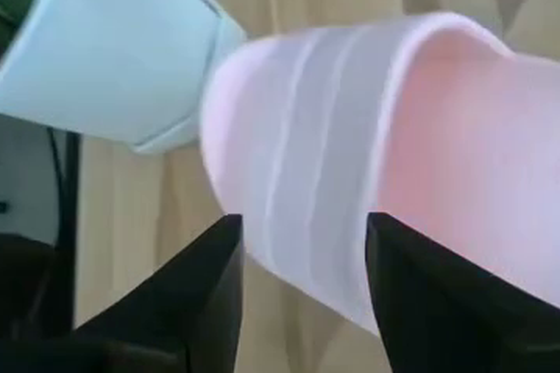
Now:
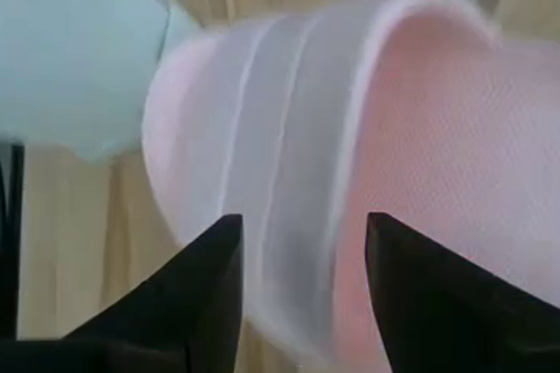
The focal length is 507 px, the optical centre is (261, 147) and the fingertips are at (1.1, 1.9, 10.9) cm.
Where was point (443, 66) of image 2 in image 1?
[467, 74]
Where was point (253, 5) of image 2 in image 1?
[295, 11]
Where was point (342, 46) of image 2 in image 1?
[376, 62]
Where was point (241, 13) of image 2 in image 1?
[284, 19]
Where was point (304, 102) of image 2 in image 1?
[343, 110]
